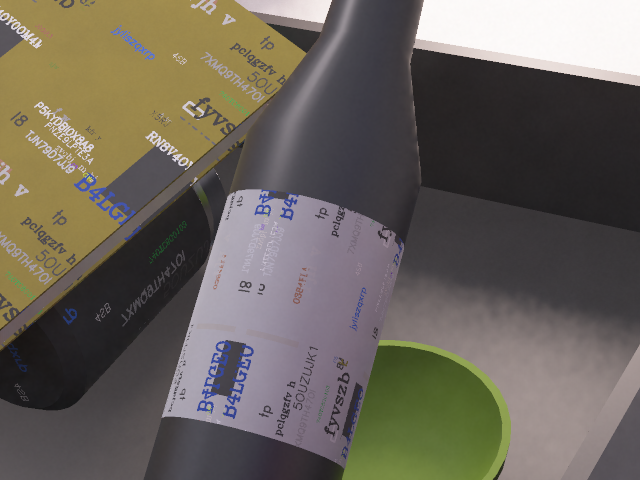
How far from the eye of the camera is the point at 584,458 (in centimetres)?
48.6

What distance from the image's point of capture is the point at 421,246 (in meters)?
0.698

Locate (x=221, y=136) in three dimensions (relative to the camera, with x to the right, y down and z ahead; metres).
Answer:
(-0.036, -0.038, 0.608)

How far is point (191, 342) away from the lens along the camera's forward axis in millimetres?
514

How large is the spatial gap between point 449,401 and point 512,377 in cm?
3.8

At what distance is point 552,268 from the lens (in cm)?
67.5

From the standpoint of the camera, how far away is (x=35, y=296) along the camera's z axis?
58.0 cm

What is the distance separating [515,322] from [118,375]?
15.9cm

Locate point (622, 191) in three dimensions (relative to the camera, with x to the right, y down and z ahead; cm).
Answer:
(12.4, -2.0, 67.8)

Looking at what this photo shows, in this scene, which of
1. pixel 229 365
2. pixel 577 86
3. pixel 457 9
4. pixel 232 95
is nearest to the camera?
pixel 229 365

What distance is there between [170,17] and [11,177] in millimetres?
91

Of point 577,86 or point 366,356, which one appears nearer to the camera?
point 366,356

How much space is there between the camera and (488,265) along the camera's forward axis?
682 millimetres

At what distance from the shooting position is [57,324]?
1.973 feet

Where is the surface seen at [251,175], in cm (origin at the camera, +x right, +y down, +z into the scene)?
(-2.2, -2.0, 52.2)

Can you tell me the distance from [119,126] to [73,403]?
0.353 feet

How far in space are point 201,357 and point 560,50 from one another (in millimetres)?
370

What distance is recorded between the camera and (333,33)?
21.37 inches

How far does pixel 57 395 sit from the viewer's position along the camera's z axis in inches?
24.49

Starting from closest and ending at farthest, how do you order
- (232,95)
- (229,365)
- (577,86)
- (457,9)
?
1. (229,365)
2. (232,95)
3. (577,86)
4. (457,9)

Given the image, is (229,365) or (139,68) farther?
(139,68)

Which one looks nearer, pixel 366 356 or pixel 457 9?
pixel 366 356

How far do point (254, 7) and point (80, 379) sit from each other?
333mm
